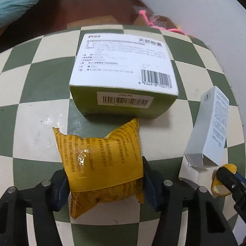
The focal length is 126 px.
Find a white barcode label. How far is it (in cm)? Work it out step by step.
Location: (125, 100)
Edge pixels: (97, 98), (151, 102)
Size in the image = √((151 − 97)² + (102 − 98)²) = 54 px
True size ≈ 4.5 cm
Depth = focal length × true size ÷ size in the image = 126 × 4.5 ÷ 54 = 10.5 cm
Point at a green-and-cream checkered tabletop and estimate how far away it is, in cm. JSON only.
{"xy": [9, 101], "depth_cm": 14.8}
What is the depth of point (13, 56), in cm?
17.4
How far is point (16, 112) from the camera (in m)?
0.143
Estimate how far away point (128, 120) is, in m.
0.140
